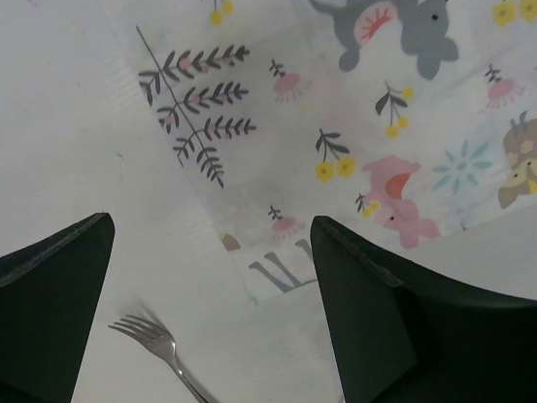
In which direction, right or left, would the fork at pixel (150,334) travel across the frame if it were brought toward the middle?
right
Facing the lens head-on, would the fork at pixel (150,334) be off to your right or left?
right
